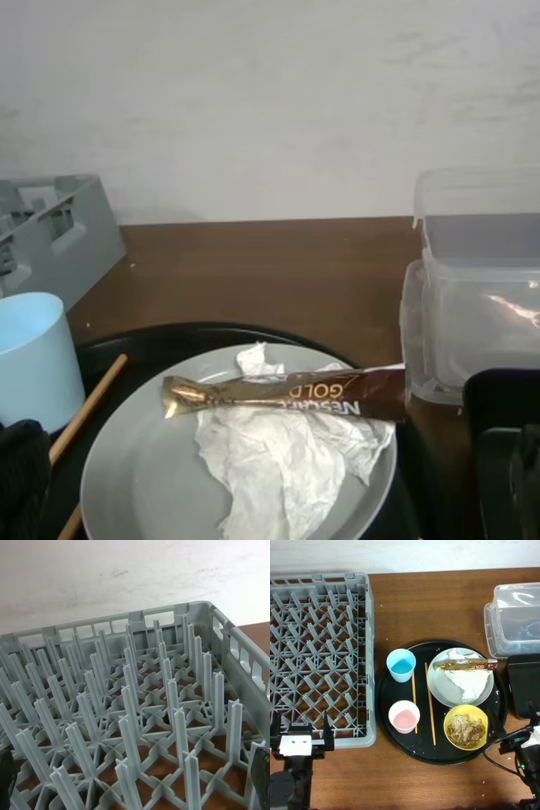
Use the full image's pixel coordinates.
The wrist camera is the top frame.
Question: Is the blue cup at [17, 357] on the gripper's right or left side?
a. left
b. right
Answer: a. left

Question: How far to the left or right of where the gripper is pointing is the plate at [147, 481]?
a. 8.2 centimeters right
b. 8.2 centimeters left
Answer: b. 8.2 centimeters left

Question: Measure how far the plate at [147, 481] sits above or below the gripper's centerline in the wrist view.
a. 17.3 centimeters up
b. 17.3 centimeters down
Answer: b. 17.3 centimeters down

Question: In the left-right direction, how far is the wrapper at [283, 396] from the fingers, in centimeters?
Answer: 0.2 centimeters right.

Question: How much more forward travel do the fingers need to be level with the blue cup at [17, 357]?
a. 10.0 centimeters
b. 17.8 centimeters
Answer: b. 17.8 centimeters

